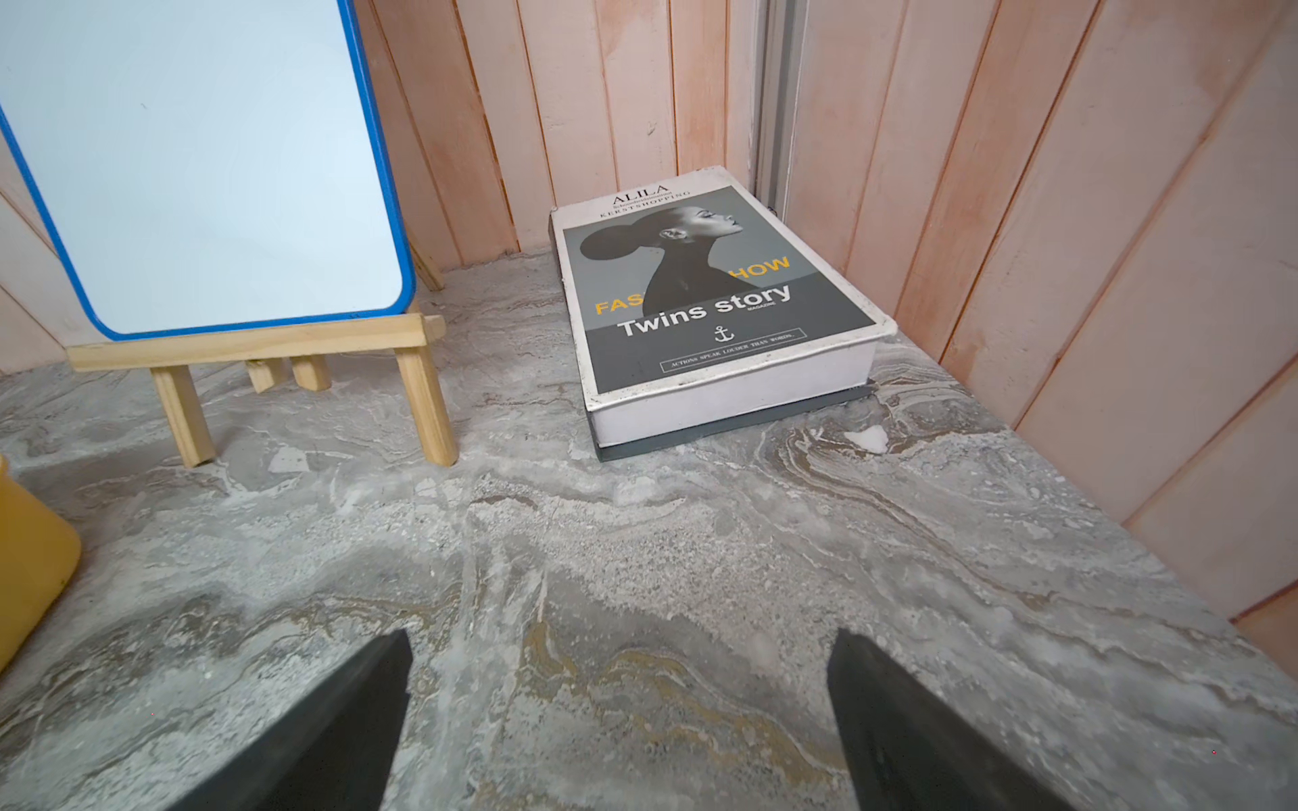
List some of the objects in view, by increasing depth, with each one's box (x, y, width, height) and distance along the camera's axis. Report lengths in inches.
- whiteboard with blue frame: [0, 0, 414, 339]; 9.4 in
- small wooden easel: [67, 313, 391, 155]; 9.6 in
- gray hardcover book: [552, 168, 344, 291]; 11.3 in

